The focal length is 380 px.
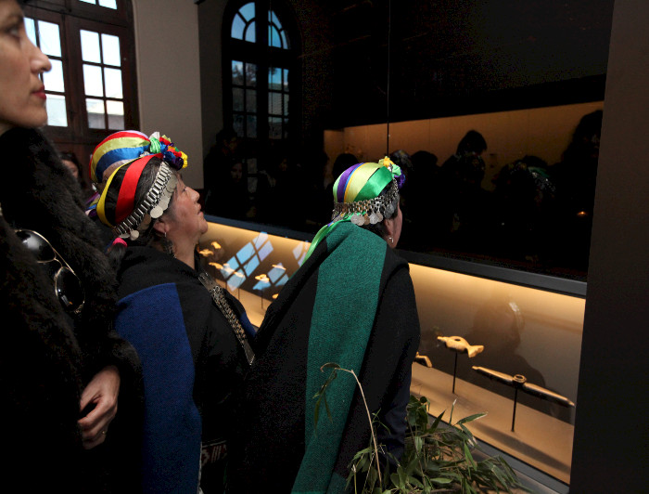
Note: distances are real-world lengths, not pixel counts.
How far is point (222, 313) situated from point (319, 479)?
1.95ft

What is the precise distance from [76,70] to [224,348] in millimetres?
3796

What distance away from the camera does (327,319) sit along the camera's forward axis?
989 mm

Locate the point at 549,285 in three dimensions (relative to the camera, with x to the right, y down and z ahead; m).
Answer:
(0.97, 0.17, 1.65)

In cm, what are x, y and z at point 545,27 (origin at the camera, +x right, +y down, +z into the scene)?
(102, -101, 176)

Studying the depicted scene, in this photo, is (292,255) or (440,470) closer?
(440,470)

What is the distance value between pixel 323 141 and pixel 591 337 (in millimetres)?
2585

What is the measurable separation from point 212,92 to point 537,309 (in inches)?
156

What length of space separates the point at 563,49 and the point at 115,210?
196cm

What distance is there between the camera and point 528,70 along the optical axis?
183cm

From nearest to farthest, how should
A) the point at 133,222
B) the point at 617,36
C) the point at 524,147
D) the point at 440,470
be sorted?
the point at 617,36 < the point at 440,470 < the point at 133,222 < the point at 524,147

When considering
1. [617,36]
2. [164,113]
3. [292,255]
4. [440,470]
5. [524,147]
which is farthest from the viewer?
[164,113]

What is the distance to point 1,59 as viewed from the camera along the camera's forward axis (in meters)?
0.59

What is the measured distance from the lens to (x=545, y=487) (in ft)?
5.27

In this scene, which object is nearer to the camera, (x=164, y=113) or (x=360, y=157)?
(x=360, y=157)

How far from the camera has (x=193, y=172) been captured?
14.8 ft

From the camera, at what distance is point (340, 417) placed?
3.06 ft

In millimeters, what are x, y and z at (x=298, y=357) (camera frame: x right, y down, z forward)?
(-70, 292, 1017)

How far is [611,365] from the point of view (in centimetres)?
79

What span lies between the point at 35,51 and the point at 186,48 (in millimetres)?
4066

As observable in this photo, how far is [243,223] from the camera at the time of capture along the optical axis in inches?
157

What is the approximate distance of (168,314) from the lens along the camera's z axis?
108cm
